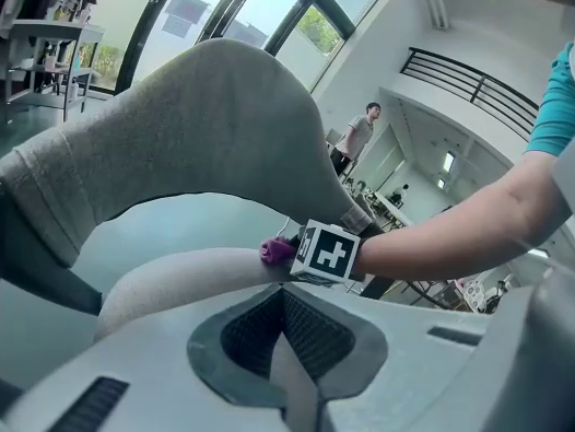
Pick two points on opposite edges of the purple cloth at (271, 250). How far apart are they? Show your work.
Actual span ~ 6.7 cm
Edge pixels: (260, 255), (289, 244)
Apparent span = sqrt((289 - 260)**2 + (255 - 244)**2) = 31 px
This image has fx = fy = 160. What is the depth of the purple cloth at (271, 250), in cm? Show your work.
Depth = focal length * actual span / apparent span = 160 * 6.7 / 31 = 34.6 cm
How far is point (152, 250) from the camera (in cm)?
61.7
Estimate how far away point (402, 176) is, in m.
5.00
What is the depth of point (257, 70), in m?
0.23
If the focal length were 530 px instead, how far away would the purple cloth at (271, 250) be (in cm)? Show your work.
Depth = focal length * actual span / apparent span = 530 * 6.7 / 31 = 114.5 cm
